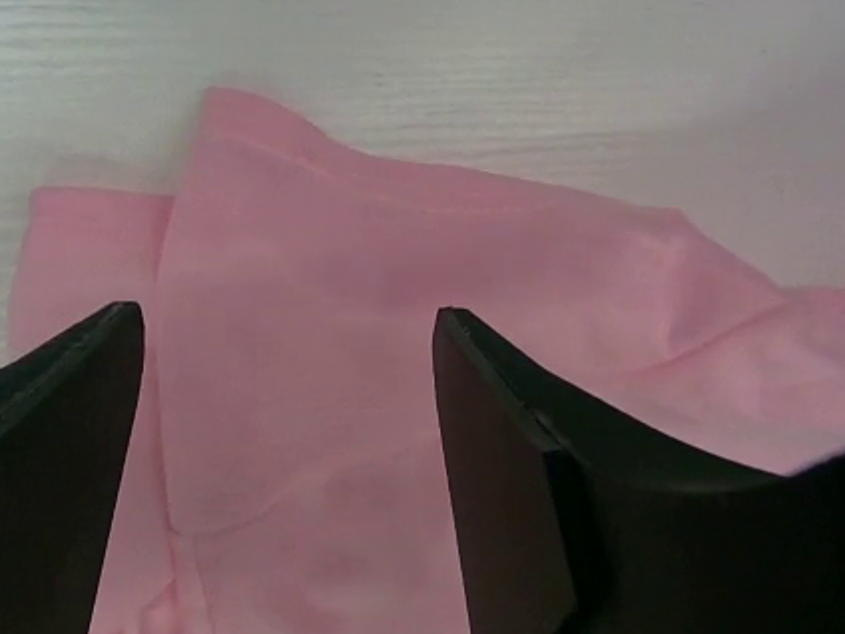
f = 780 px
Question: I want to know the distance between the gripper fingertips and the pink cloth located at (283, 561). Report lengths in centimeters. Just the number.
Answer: 13.2

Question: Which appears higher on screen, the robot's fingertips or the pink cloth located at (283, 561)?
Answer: the robot's fingertips

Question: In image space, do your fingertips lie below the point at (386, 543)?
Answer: no

